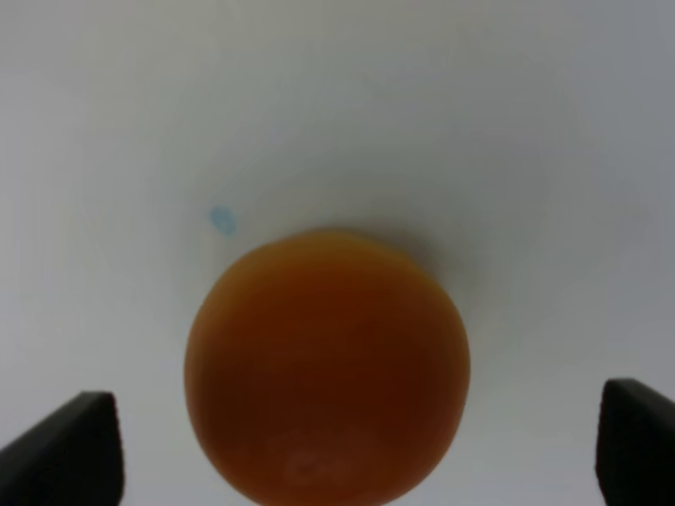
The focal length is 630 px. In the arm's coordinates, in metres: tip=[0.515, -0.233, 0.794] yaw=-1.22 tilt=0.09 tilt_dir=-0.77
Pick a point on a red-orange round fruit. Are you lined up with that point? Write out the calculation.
Red-orange round fruit: pixel (326, 364)
Where the gripper would land: (358, 402)
Offset right in the image ≈ -0.006 m
Offset up in the image ≈ 0.007 m
Image right, in the arm's axes = (cos(yaw), sin(yaw)) = (cos(-1.22), sin(-1.22)) = (0.344, -0.939)
Image up, in the arm's axes = (-sin(yaw), cos(yaw)) = (0.939, 0.344)
Move = offset right * image right + offset up * image up = -0.006 * (0.344, -0.939) + 0.007 * (0.939, 0.344) = (0.005, 0.008) m
Target = tip + move = (0.515, -0.233) + (0.005, 0.008) = (0.520, -0.225) m
Distance to move = sqrt(0.005^2 + 0.008^2) = 0.009 m
Lined up (within 0.02 m)? 0.009 < 0.02, so yes
